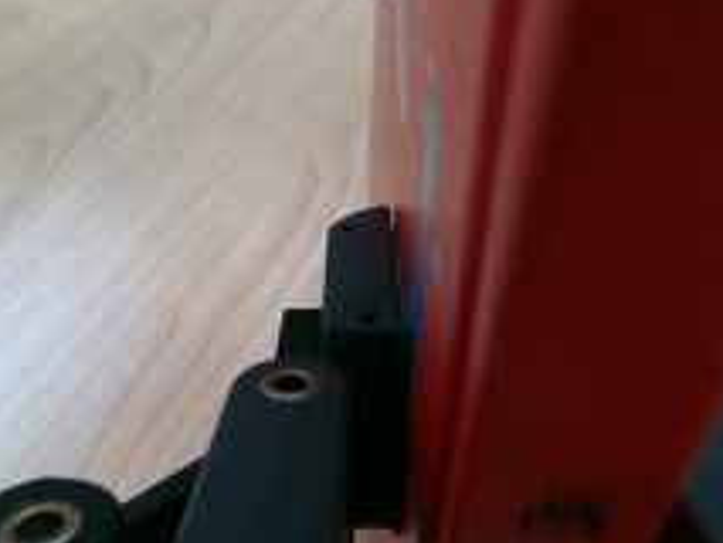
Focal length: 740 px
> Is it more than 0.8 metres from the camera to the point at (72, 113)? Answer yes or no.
no
